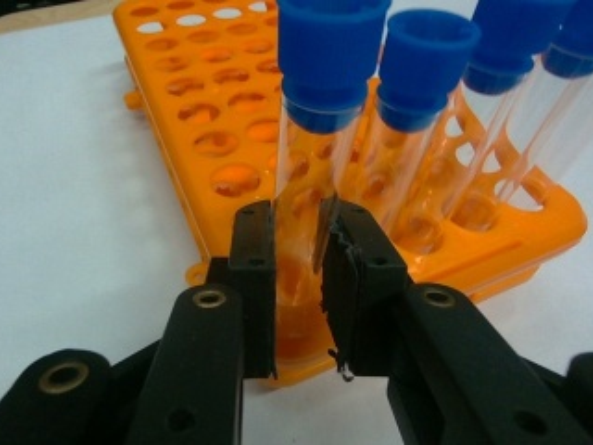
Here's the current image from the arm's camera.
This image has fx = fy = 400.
Checking: how far is the blue-capped test tube at (317, 139) from my camera right now? Use cm. Reply in plain English. Close to 7 centimeters.
How far does the blue-capped test tube at (317, 139) sit from pixel (525, 342)? Use cm. Reply in plain English. It's about 14 centimeters.
distance from camera to pixel (590, 201)? Use cm. Reply in plain English. Somewhere near 22 centimeters.
If you measured straight from pixel (423, 147) to pixel (121, 401) with a ruler, what would you get? Use cm. Reply in plain English. Best guess: 8 centimeters.
How much distance separates the camera from pixel (34, 210)? Use cm. Reply in plain English. 19 centimeters, roughly.
Say how much deeper pixel (58, 104) sits than pixel (423, 147). Use cm. Reply in plain English. My estimate is 16 centimeters.
Am I right that pixel (100, 165) is closer to the camera than pixel (525, 342), or not? Answer yes or no. no
For this image, determine the depth of pixel (121, 401). Use cm. Reply in plain English. 6 centimeters, roughly.
